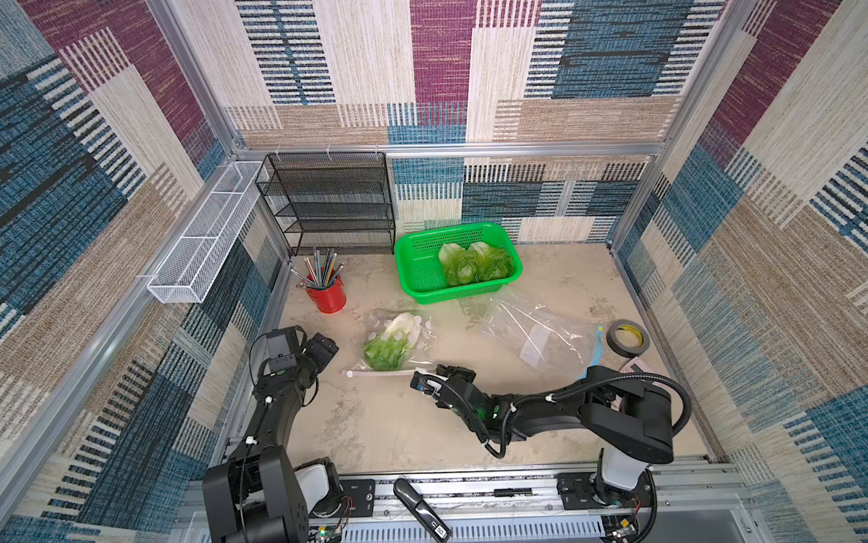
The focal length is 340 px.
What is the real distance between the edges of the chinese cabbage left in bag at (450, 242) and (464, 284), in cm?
14.4
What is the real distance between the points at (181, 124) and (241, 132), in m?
0.17
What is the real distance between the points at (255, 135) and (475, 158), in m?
0.61
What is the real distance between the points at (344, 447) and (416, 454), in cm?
17.4
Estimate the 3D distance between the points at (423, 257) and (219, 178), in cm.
62.1
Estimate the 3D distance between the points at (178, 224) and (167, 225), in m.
0.02
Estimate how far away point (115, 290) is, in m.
0.60
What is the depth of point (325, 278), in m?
1.03
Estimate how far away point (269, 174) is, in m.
0.94
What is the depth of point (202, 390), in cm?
82.1
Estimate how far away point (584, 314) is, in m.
1.05
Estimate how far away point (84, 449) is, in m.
0.55
